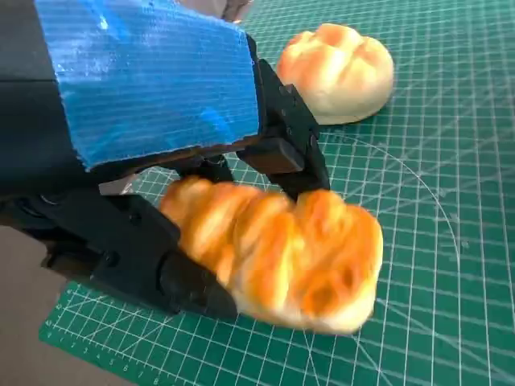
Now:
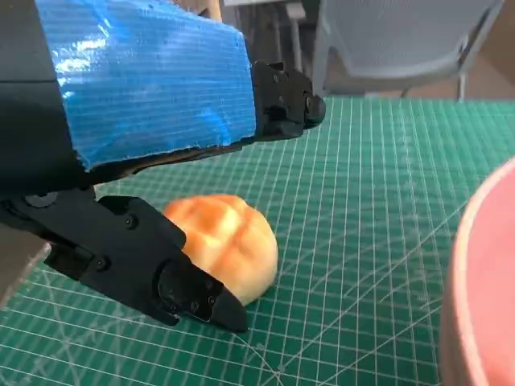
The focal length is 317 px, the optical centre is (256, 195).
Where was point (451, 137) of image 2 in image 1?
out of view
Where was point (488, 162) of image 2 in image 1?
out of view
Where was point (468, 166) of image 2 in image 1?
out of view
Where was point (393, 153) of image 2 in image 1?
out of view
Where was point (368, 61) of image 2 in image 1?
out of view
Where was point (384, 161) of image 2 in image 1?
[498, 1]
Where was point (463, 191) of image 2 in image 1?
out of view
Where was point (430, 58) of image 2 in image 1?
out of view
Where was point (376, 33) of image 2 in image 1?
out of view
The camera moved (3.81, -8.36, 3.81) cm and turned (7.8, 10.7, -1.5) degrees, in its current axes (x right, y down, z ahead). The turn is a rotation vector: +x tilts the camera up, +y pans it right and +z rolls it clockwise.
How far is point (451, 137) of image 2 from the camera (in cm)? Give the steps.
Match in image 1: out of view, so can't triangulate
Estimated depth ≈ 27.0 cm
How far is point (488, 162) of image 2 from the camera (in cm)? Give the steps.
Match in image 1: out of view, so can't triangulate
Estimated depth ≈ 24.5 cm
